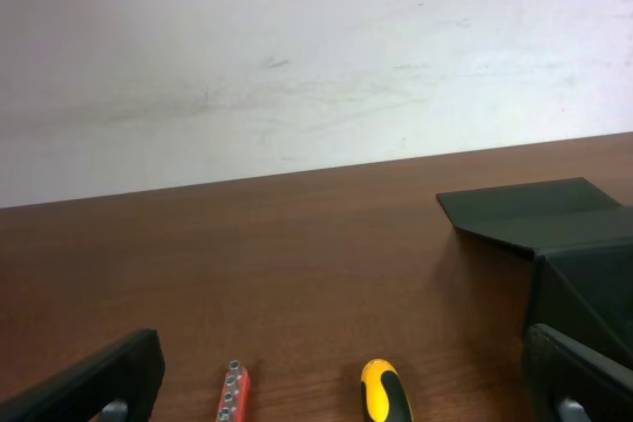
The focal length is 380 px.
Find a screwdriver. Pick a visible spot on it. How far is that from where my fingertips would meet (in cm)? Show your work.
Where the fingertips would meet: pixel (341, 346), depth ~ 9.5 cm
Screwdriver: pixel (383, 393), depth ~ 23.9 cm
Forward = object depth - fingertip depth = 23.9 - 9.5 = 14.4 cm
Right of the fingertips ~ 2.6 cm
Down from the fingertips ~ 8.0 cm
Straight-line distance = sqrt(forward**2 + right**2 + down**2) = sqrt(14.4**2 + 2.6**2 + 8.0**2) = 16.7 cm
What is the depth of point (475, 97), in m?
0.605
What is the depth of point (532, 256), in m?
0.276
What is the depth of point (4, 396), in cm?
30.0
